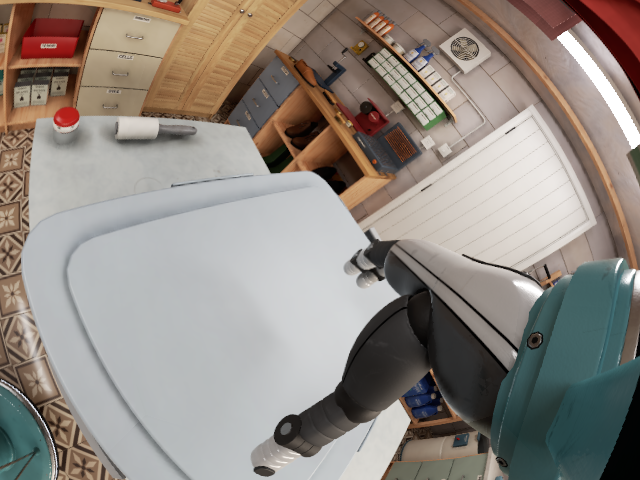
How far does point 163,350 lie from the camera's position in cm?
14.0

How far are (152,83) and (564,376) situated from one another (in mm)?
1912

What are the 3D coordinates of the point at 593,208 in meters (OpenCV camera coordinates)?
(1.905, -0.219, 1.064)

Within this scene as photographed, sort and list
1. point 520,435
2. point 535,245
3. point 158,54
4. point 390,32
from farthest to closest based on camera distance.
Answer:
1. point 390,32
2. point 535,245
3. point 158,54
4. point 520,435

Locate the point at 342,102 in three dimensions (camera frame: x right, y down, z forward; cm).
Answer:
(19.3, -118.2, 200.4)

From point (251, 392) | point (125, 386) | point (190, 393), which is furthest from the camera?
point (251, 392)

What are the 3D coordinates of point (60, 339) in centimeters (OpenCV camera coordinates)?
(-16.2, 6.2, 9.4)

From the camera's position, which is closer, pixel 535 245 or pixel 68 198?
pixel 68 198

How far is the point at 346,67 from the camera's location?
1906 mm

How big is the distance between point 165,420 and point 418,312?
16.0cm

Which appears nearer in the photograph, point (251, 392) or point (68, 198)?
point (251, 392)

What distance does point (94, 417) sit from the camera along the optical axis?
3.35 inches

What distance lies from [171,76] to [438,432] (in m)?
4.03

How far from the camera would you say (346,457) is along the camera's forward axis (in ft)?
0.60

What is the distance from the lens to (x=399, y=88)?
5.185ft

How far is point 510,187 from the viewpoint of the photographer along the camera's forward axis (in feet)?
4.44

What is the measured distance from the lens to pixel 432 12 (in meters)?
1.37

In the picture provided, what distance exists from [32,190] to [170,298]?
0.43 metres

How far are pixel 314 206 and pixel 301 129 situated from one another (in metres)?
1.73

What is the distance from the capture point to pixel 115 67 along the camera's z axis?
2.954 feet

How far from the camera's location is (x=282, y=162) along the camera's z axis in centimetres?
207.1

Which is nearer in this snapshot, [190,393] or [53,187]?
[190,393]

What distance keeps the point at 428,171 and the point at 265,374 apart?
1880mm
